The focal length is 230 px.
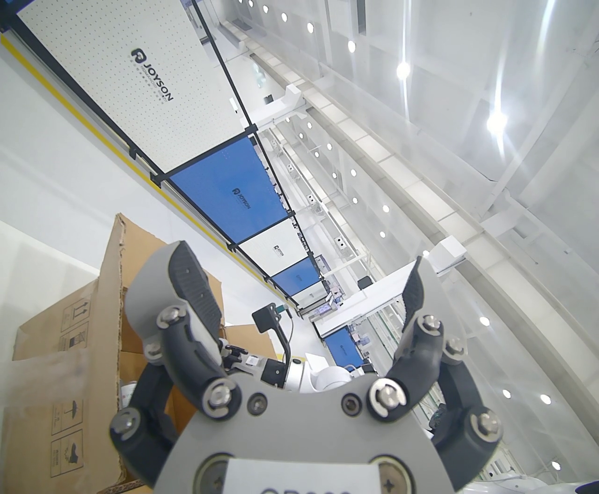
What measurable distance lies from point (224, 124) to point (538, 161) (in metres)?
5.147

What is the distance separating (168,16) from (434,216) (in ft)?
19.164

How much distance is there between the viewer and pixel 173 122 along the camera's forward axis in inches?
75.05

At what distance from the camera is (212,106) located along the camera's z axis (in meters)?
1.928

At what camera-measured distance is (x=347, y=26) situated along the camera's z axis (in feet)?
16.947

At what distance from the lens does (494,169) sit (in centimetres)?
442.3

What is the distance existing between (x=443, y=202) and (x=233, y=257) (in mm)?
5214

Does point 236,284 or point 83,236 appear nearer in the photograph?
point 83,236

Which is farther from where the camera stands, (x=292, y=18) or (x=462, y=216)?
(x=292, y=18)

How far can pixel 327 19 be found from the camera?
5586 millimetres

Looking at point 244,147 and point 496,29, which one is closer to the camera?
point 244,147

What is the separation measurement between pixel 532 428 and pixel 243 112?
916.9cm

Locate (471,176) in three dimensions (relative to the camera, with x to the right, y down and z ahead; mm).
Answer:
(3713, -1590, 4886)

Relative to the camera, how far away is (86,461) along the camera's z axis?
16.6 centimetres

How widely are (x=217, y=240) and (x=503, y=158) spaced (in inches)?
215.45

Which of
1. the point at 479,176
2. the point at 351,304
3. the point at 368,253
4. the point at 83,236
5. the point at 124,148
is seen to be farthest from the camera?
the point at 368,253

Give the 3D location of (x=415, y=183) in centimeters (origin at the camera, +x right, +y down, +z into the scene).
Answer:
(294.5, -170.4, 593.3)

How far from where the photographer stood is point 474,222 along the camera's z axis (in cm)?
515.7

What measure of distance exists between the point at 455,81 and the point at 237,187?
4.769 m

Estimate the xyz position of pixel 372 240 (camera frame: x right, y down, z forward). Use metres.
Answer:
(2.489, -0.245, 8.341)

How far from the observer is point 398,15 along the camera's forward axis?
4.177 meters

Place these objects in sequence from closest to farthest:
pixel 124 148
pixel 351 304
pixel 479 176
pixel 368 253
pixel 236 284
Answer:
pixel 124 148
pixel 236 284
pixel 479 176
pixel 351 304
pixel 368 253

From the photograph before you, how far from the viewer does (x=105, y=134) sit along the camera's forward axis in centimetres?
174.5
